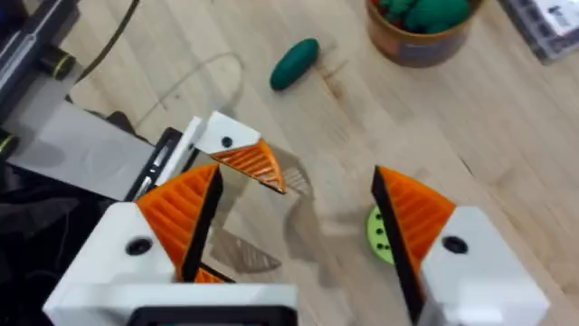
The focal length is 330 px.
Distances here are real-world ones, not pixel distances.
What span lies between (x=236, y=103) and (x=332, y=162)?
0.565ft

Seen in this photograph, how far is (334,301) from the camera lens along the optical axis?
450mm

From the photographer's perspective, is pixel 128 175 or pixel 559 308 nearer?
pixel 128 175

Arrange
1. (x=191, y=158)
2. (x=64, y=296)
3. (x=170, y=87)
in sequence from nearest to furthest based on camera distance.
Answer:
(x=64, y=296), (x=191, y=158), (x=170, y=87)

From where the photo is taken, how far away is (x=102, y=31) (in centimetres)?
56.6

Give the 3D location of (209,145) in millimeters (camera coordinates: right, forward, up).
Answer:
(-79, 312, 12)

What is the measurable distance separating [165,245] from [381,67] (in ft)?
1.393

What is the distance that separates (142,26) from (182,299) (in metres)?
0.570

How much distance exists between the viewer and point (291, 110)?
490mm

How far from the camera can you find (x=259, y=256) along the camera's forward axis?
0.474 meters

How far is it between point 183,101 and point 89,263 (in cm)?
44.4

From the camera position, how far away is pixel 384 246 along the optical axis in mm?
433

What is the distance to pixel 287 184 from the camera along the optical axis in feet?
1.571

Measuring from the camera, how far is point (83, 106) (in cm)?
55.4

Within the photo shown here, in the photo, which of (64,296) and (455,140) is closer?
(64,296)

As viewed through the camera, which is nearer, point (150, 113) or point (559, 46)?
point (559, 46)

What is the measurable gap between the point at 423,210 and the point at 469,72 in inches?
15.31

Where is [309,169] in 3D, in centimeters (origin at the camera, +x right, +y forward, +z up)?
(2.3, 47.6, -1.6)

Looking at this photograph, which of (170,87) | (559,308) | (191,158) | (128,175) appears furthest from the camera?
(170,87)

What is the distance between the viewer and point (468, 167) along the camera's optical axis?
44.0 cm

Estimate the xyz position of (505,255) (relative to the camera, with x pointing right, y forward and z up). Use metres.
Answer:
(0.070, 0.110, -0.032)

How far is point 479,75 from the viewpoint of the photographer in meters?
0.449

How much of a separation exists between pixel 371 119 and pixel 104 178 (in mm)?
338
